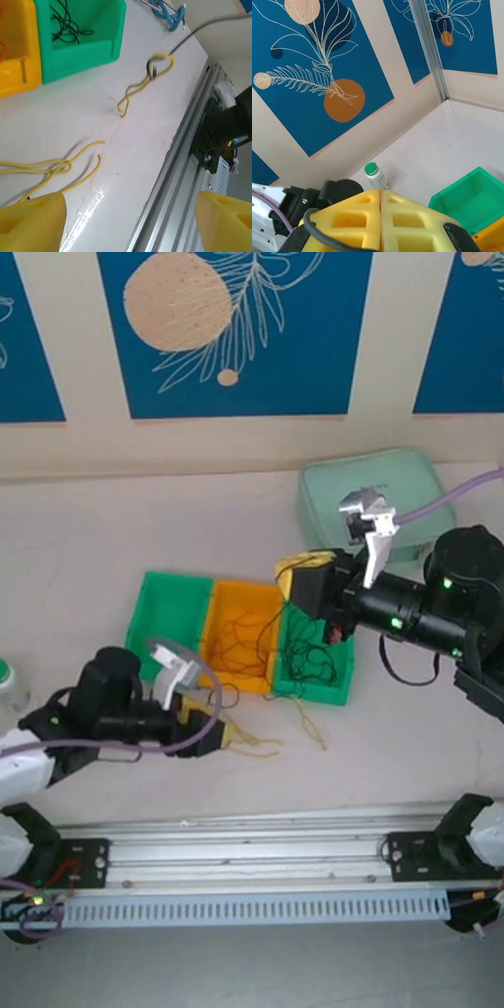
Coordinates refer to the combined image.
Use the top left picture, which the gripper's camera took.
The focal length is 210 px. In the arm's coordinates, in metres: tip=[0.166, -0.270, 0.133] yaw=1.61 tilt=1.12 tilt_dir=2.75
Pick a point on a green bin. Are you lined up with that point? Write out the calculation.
Green bin: at (90, 36)
Going straight down, the gripper lands at: (40, 220)
Offset right in the image ≈ 0.013 m
Offset up in the image ≈ 0.217 m
Image right, in the arm's axes = (cos(yaw), sin(yaw)) = (cos(1.61), sin(1.61)) = (-0.039, 0.999)
Image up, in the arm's axes = (-sin(yaw), cos(yaw)) = (-0.999, -0.039)
Move = offset right × image right + offset up × image up = 0.013 × (-0.039, 0.999) + 0.217 × (-0.999, -0.039) = (-0.217, 0.005) m
New position = tip + move = (0.166, -0.270) + (-0.217, 0.005) = (-0.051, -0.265) m
Distance to move = √((-0.217)² + 0.005²) = 0.217 m
Lined up (within 0.02 m)? 0.217 ≥ 0.02, so no
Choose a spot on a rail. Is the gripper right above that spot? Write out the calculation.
Rail: at (168, 194)
Going straight down, the gripper lands at: (40, 220)
Offset right in the image ≈ 0.173 m
Offset up in the image ≈ 0.042 m
Image right, in the arm's axes = (cos(yaw), sin(yaw)) = (cos(1.61), sin(1.61)) = (-0.039, 0.999)
Image up, in the arm's axes = (-sin(yaw), cos(yaw)) = (-0.999, -0.039)
Move = offset right × image right + offset up × image up = 0.173 × (-0.039, 0.999) + 0.042 × (-0.999, -0.039) = (-0.049, 0.171) m
New position = tip + move = (0.166, -0.270) + (-0.049, 0.171) = (0.117, -0.099) m
Distance to move = √((-0.049)² + 0.171²) = 0.178 m
Lined up (within 0.02 m)? 0.178 ≥ 0.02, so no
